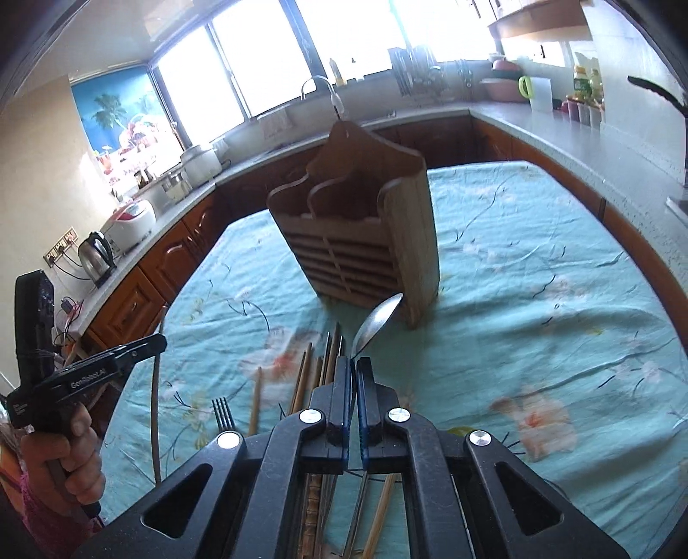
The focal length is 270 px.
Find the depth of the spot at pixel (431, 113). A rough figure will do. Maybe 0.94 meters.
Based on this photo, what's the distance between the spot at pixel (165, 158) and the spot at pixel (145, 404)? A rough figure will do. Just about 2.22 meters.
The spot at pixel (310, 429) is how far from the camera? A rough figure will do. About 0.07 meters from the camera.
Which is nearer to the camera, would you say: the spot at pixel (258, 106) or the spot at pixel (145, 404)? The spot at pixel (145, 404) is nearer.
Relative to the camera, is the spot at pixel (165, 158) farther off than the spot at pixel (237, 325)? yes
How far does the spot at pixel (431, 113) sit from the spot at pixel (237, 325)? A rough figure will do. They're about 1.16 meters apart.
